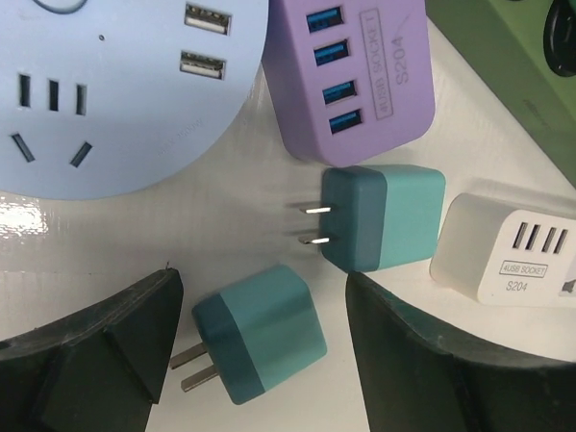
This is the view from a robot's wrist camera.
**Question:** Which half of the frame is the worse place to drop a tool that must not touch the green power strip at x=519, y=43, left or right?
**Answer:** Right

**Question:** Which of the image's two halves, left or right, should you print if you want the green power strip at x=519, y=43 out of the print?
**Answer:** Left

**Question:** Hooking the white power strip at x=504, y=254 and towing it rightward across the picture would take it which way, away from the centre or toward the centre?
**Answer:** Away from the centre

